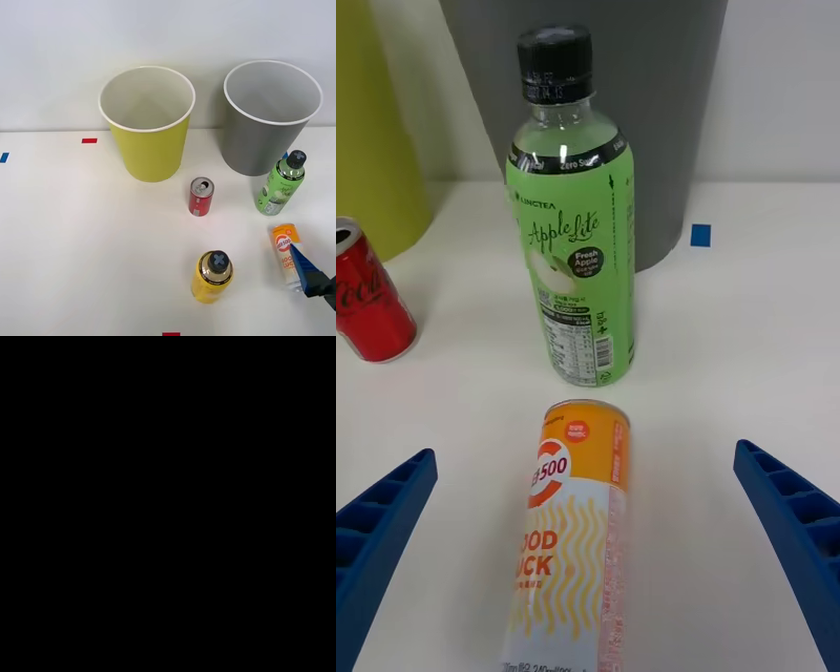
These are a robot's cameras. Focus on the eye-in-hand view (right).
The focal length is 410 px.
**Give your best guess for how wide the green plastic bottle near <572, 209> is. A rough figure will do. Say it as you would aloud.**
six centimetres

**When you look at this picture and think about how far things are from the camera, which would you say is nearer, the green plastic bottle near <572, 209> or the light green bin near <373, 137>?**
the green plastic bottle

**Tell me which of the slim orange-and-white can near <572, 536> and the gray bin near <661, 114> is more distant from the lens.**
the gray bin

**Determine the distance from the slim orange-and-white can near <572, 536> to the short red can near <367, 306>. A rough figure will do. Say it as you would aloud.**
twenty-one centimetres

